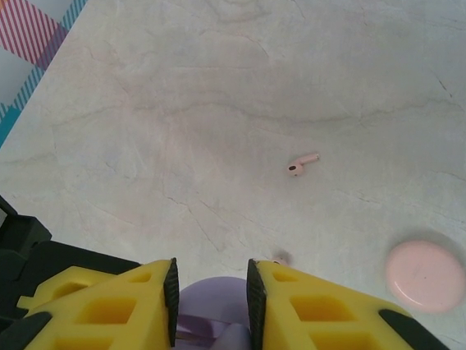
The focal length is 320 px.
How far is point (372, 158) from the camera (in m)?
0.278
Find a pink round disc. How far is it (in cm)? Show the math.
Location: (427, 278)
Edges: (413, 307), (438, 246)
Size in the image = sqrt((438 - 413)^2 + (307 - 246)^2) = 66 px
True size ≈ 4.8 cm
Distance = focal length * true size / size in the image = 320 * 4.8 / 66 = 23.3 cm
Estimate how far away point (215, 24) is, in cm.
39.5
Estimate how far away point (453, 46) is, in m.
0.271
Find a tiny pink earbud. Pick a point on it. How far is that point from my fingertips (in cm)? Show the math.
Where the fingertips would meet: at (212, 278), depth ≈ 9.3 cm
Tiny pink earbud: at (295, 168), depth ≈ 29.7 cm
Ahead = object depth - fingertip depth = 29.7 - 9.3 = 20.4 cm
Right of the fingertips ≈ 8.0 cm
Down from the fingertips ≈ -2.4 cm
Total distance = sqrt(ahead^2 + right^2 + down^2) = sqrt(20.4^2 + 8.0^2 + (-2.4)^2) = 22.0 cm
